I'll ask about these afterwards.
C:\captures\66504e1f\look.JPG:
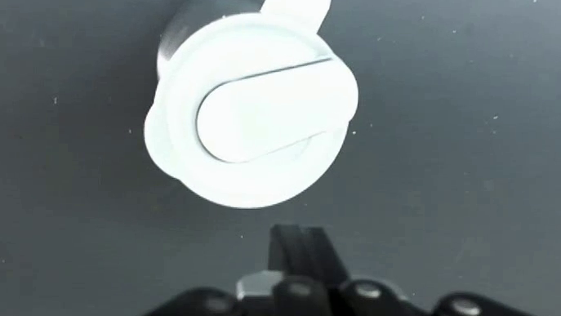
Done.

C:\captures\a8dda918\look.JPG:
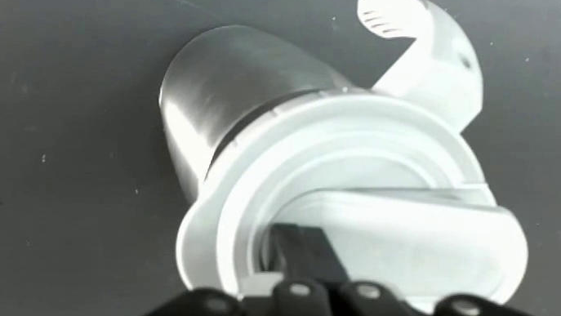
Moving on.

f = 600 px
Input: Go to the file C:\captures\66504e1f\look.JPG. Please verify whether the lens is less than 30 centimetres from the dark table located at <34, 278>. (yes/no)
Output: No
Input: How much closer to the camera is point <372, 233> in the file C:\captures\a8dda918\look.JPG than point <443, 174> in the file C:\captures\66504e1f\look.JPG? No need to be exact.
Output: 38 centimetres
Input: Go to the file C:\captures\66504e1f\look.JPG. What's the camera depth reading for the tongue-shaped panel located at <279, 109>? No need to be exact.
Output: Around 26 centimetres
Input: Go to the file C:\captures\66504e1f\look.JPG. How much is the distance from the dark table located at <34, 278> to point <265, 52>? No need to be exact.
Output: Around 38 centimetres
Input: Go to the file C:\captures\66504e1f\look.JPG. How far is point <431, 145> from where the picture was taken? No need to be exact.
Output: Around 55 centimetres
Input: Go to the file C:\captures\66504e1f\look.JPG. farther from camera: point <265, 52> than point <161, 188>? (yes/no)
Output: No
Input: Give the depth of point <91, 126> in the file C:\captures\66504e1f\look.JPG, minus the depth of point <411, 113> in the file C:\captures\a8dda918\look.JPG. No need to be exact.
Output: 32 centimetres
